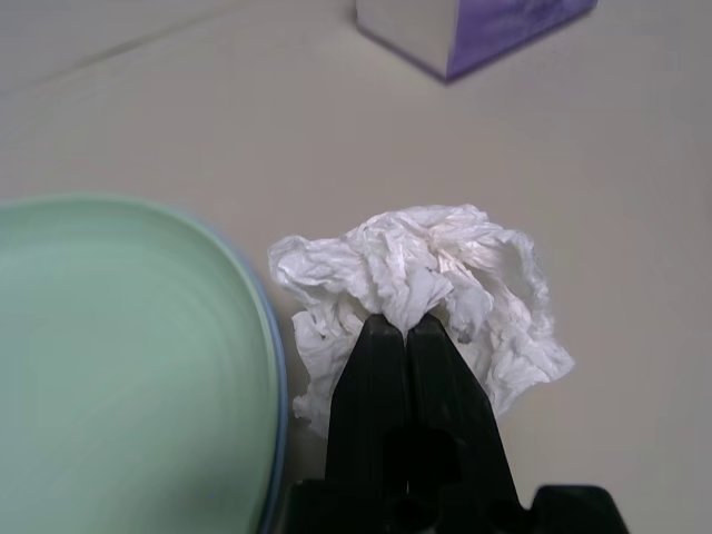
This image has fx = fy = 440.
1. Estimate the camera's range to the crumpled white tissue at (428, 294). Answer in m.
0.108 m.
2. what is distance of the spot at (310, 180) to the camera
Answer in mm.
206 mm.
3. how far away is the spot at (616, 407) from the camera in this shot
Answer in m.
0.132 m.
